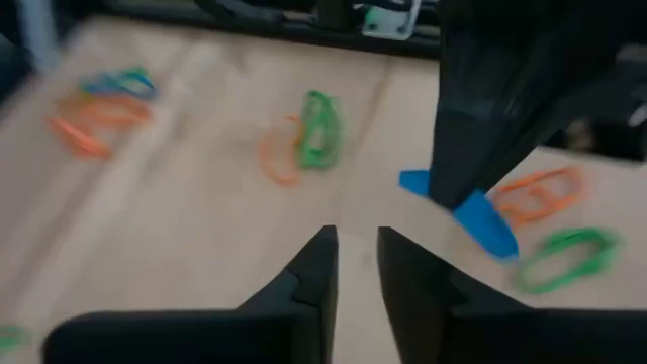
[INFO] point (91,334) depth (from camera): 0.03 meters.
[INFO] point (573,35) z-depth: 0.10 meters.
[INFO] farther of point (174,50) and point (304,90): Point (174,50).
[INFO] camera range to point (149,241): 0.29 meters.
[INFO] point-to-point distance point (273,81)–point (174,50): 0.15 meters.
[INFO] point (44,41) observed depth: 0.41 meters.
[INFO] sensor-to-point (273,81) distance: 0.36 meters.
